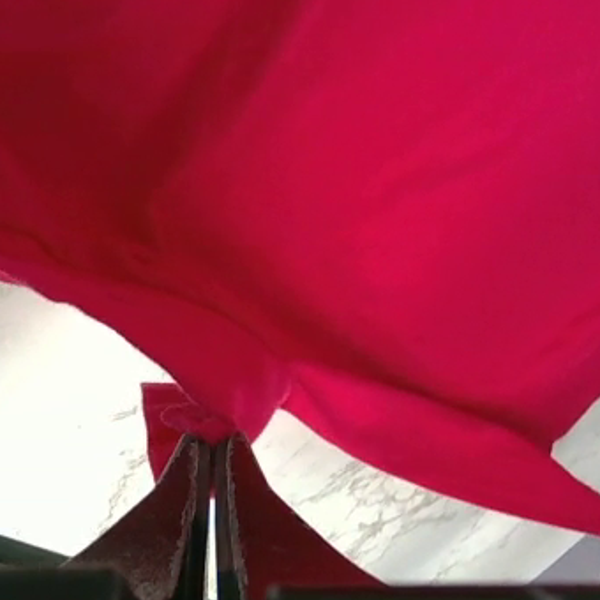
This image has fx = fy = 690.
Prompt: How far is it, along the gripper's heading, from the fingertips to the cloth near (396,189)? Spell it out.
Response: Twenty-one centimetres

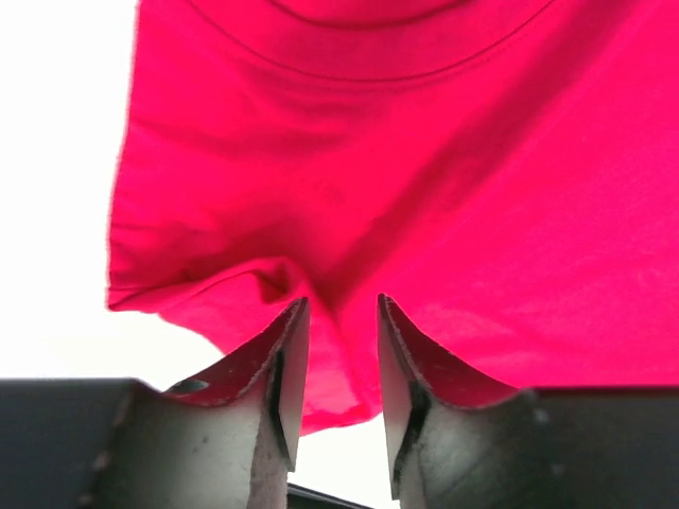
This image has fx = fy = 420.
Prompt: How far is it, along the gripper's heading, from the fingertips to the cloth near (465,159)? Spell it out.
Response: Six centimetres

